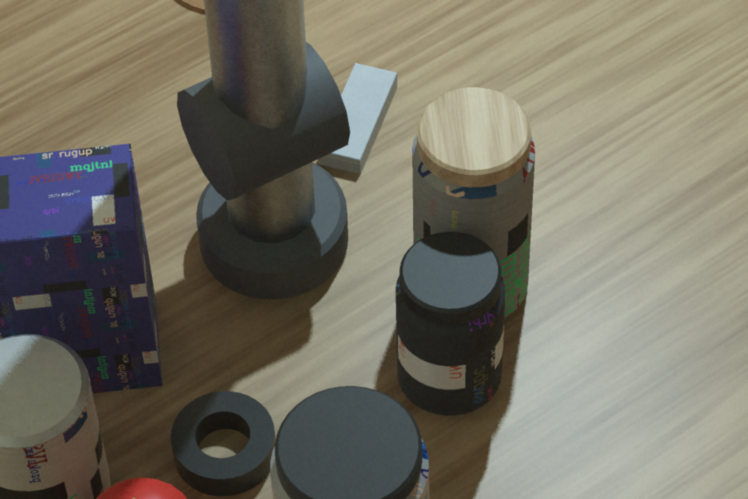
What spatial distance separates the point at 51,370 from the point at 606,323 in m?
0.349

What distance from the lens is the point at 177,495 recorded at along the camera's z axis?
1.283m

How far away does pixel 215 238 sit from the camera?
1.412m

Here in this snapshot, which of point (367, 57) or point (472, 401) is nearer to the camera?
point (472, 401)

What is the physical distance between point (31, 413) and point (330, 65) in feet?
1.290

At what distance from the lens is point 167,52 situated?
1552 mm

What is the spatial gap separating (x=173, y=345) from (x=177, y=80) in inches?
8.40

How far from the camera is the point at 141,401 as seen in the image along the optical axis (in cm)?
138.3

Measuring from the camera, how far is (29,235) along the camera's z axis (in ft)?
4.151

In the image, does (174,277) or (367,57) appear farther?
(367,57)

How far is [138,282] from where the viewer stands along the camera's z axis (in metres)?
1.305

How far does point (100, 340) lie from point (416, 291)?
190mm

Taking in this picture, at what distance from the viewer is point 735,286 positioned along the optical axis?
1.425m

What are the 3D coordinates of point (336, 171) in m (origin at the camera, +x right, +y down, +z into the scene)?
(-0.024, -0.049, 1.487)

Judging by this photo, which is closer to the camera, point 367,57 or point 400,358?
point 400,358

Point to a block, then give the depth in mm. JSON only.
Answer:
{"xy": [364, 115], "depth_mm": 1494}

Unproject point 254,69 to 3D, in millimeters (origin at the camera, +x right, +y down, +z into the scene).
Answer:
(-66, -99, 1283)

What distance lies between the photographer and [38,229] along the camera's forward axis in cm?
126.8
